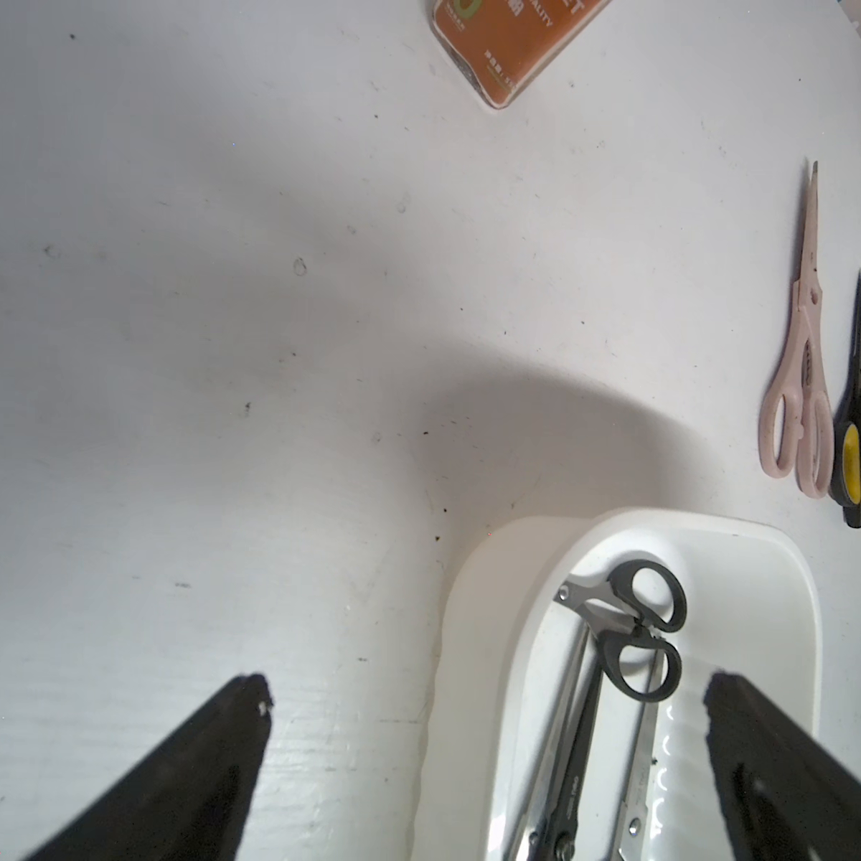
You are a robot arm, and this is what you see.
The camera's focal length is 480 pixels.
If the scissors at (x=806, y=446) were moved to exactly where the orange spice bottle at (x=504, y=37) is, would it look smaller in the photo?
A) yes B) no

B)

In a horizontally flipped copy of this image, which side of the scissors at (x=806, y=446) would the orange spice bottle at (x=504, y=37) be on, right or left?
A) left B) right

B)

If the gripper moved sideways into the scissors at (x=806, y=446), which side of the gripper, left or right, would lead into the contact, as the camera sees it?
A) left B) right

B)

